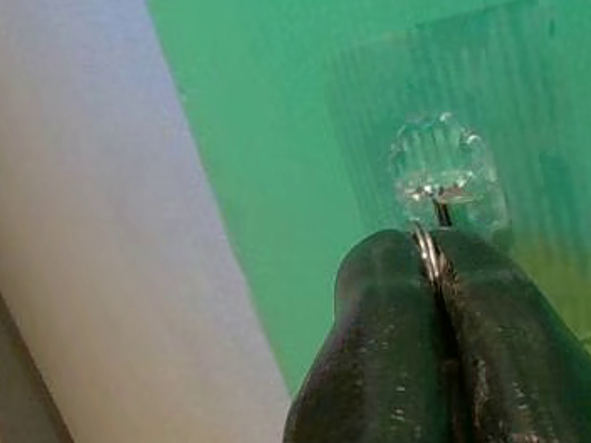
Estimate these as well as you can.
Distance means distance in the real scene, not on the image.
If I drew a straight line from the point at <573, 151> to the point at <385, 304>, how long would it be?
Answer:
4.2 cm
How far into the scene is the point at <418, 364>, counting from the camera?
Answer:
6.7 cm
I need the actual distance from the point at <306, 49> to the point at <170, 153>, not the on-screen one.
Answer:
10.2 cm
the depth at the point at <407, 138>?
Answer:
12.3 cm
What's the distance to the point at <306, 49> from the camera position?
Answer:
13.7 cm
